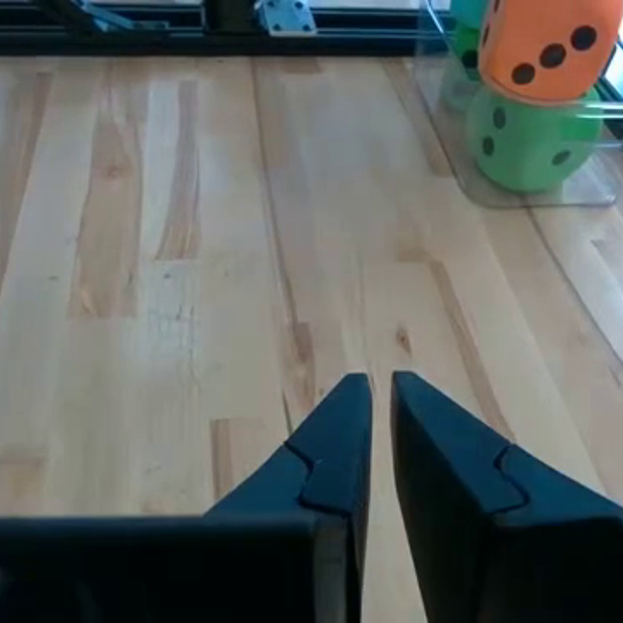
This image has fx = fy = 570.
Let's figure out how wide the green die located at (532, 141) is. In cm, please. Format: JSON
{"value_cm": 10.0}
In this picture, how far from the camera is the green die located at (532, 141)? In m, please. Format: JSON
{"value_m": 0.441}
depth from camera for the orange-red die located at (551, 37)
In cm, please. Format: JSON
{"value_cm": 38.3}
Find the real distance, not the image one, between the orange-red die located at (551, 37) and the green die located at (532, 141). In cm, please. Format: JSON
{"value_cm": 7.9}
